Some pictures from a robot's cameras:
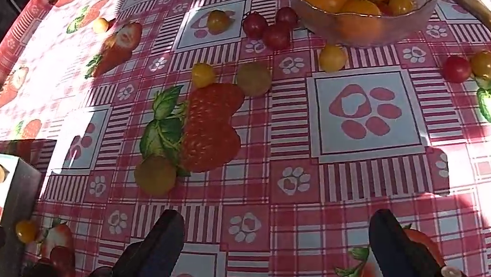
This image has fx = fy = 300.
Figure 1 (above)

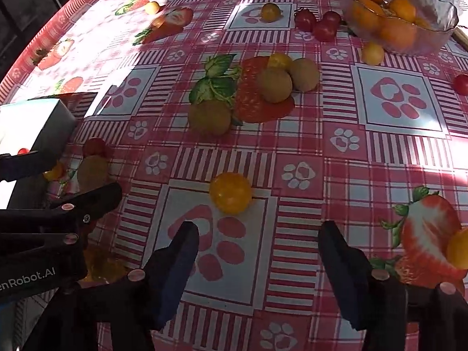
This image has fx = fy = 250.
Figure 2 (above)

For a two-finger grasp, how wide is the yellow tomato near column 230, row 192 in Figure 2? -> 2.3 centimeters
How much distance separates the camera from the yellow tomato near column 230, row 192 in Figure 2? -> 12.7 centimeters
